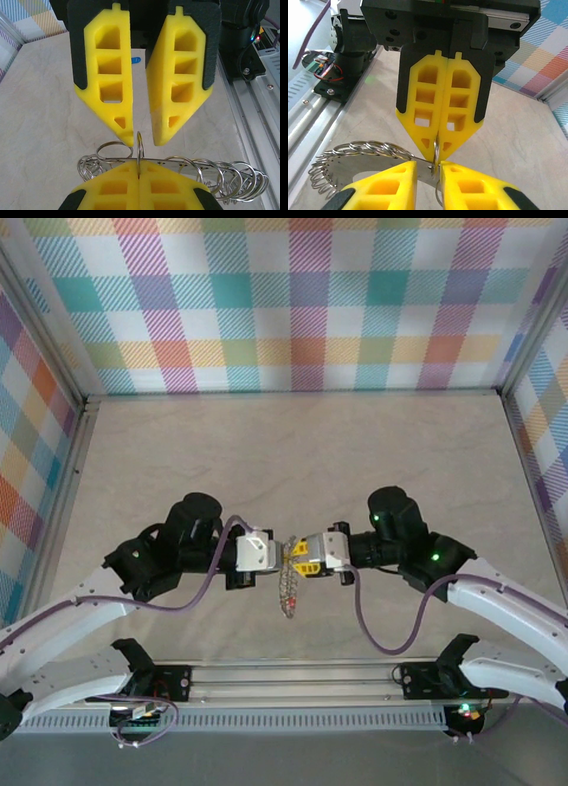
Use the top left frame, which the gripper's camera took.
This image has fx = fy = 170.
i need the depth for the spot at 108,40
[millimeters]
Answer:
79 millimeters from the camera.
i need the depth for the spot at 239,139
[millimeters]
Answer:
290 millimeters from the camera.
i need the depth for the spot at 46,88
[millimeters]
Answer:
520 millimeters from the camera.
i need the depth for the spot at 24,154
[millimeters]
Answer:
405 millimeters from the camera.
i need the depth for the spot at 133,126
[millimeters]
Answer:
363 millimeters from the camera.
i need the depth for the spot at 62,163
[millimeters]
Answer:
364 millimeters from the camera.
